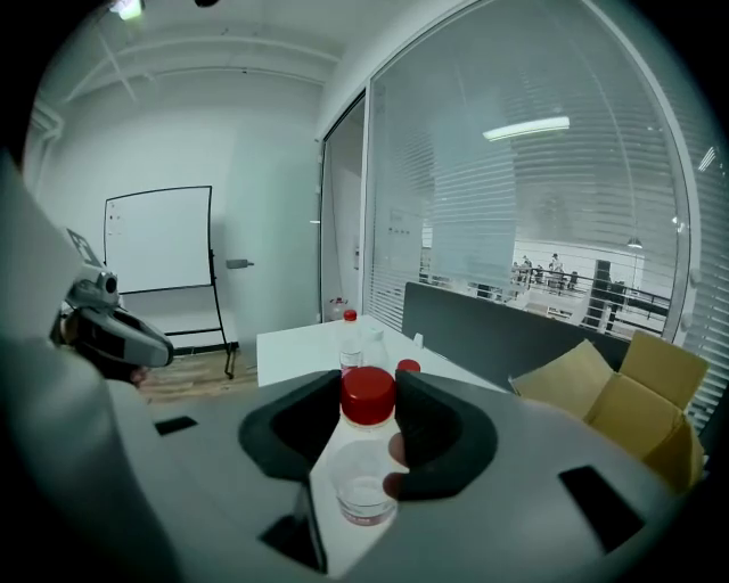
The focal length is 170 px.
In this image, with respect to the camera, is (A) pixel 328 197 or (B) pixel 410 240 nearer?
(B) pixel 410 240

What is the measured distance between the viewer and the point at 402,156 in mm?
704

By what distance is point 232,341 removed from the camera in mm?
1405

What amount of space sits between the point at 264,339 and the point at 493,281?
88.5cm

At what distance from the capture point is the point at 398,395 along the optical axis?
0.097 metres

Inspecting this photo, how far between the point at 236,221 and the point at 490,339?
1839 millimetres

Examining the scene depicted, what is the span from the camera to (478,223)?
1.619 feet

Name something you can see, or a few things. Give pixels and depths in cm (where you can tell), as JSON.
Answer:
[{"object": "stand", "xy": [160, 238]}, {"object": "cap", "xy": [368, 394], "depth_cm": 9.4}]

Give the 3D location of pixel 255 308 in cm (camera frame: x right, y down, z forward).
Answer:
(-104.2, 21.7, 144.1)

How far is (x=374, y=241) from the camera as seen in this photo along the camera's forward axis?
973 mm

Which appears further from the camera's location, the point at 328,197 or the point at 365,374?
the point at 328,197

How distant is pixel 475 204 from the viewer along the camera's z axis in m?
0.490

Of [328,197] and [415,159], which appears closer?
[415,159]

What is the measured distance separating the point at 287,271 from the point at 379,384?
169.7cm

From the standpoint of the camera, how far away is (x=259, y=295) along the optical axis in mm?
1448

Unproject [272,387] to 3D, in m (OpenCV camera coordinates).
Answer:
(-0.045, 0.049, 0.069)

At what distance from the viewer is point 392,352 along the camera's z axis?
0.617 meters

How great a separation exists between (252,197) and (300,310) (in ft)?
3.904
